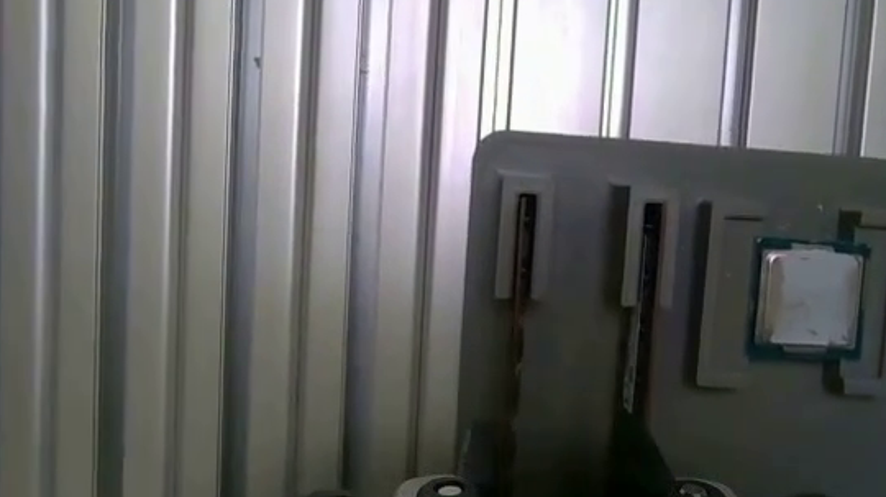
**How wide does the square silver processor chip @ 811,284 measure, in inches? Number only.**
1.3

